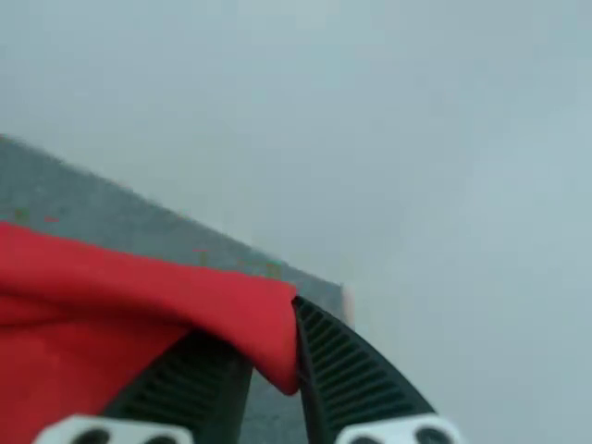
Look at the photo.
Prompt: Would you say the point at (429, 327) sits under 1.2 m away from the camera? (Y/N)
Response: Y.

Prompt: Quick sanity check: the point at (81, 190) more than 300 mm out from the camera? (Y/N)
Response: Y.

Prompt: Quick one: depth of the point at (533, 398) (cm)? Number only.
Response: 51.3

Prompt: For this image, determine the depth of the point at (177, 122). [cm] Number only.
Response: 52.2

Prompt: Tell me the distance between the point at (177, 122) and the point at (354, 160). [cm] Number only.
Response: 25.8

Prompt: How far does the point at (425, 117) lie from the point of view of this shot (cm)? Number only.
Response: 60.3

